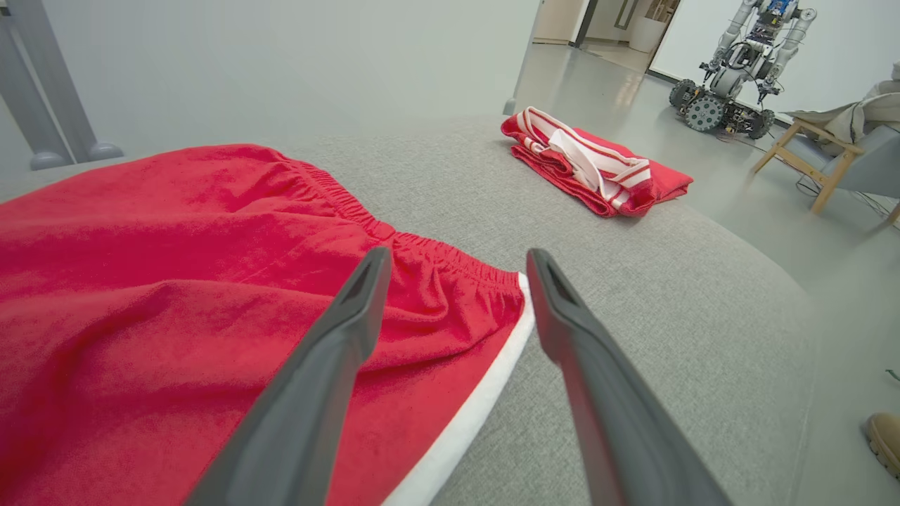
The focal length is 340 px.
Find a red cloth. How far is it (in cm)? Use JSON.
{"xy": [179, 255], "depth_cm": 15.8}
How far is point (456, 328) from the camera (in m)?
0.172
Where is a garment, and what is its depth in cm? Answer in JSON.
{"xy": [616, 181], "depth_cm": 33.9}
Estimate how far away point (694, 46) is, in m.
3.175
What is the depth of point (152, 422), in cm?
11.8
